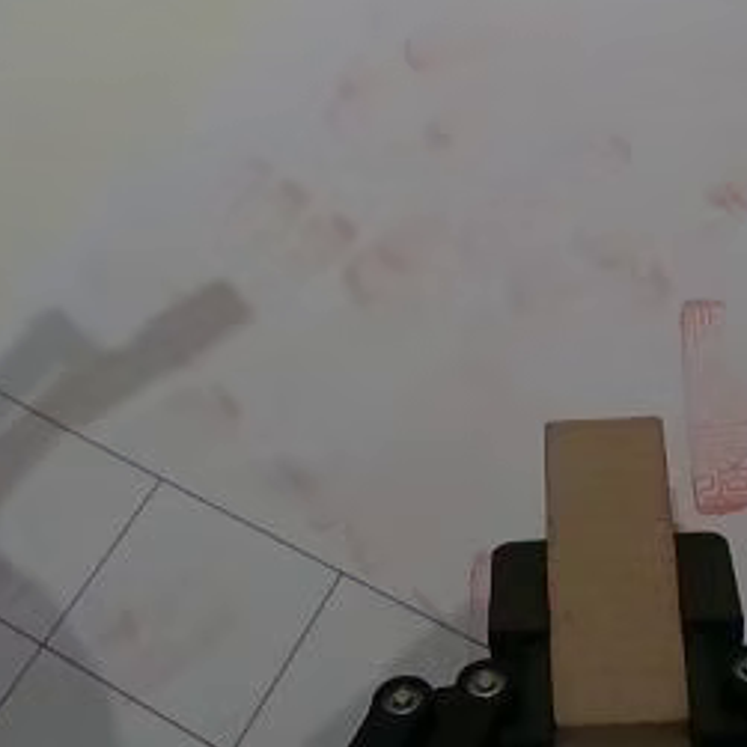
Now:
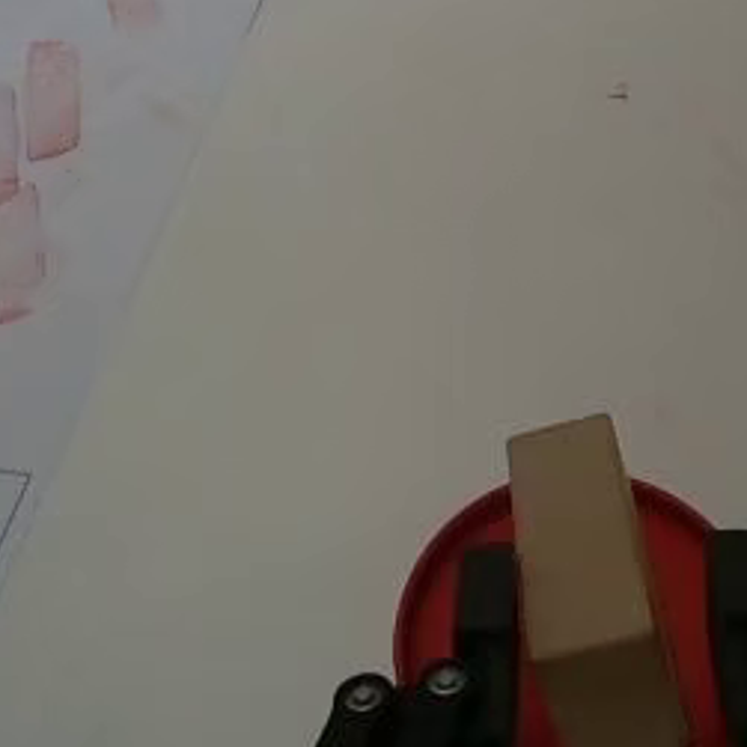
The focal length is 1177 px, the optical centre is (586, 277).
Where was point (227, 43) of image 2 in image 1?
out of view
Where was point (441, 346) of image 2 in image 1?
out of view
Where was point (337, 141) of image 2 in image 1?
out of view
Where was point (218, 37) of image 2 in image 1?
out of view
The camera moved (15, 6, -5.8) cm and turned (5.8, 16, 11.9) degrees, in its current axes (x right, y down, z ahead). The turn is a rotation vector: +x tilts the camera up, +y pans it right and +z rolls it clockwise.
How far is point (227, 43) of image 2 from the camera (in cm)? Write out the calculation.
Match in image 1: out of view, so can't triangulate
Depth ≈ 30.4 cm
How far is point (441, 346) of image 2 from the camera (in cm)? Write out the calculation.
Match in image 1: out of view, so can't triangulate
Depth ≈ 25.6 cm
